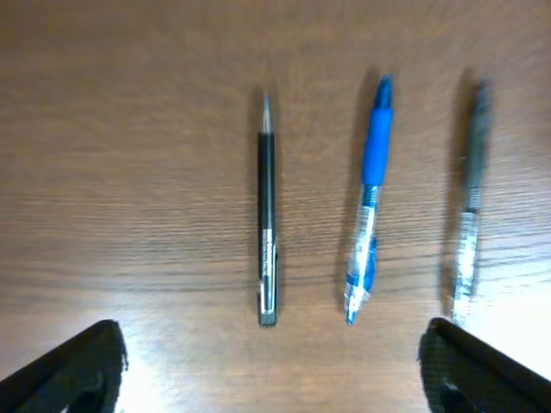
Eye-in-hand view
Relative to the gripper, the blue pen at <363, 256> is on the right.
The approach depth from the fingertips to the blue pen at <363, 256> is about 0.113 meters.
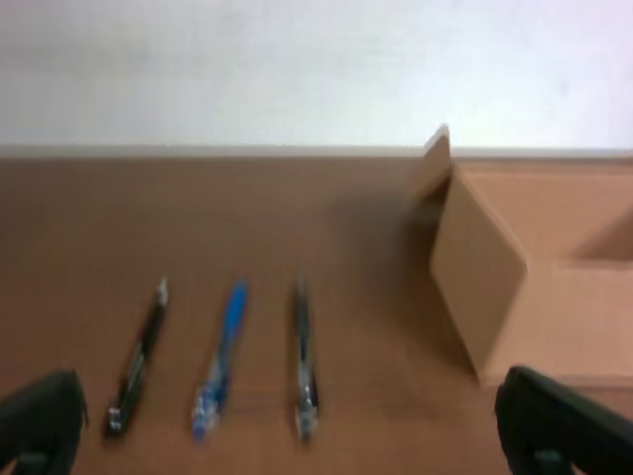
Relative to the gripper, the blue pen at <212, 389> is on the left.
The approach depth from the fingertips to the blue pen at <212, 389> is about 0.135 meters.
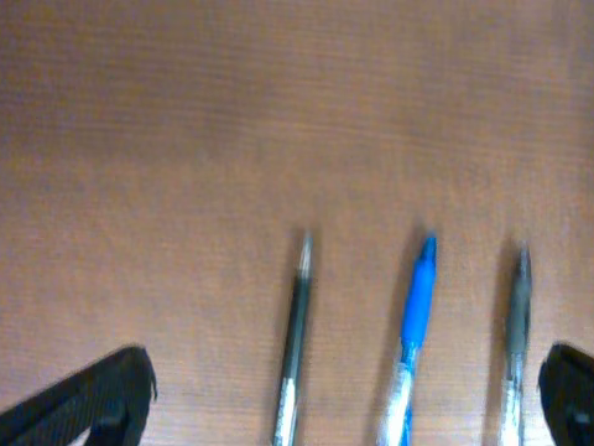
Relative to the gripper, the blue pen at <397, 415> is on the right.
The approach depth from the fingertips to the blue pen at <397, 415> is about 0.071 meters.
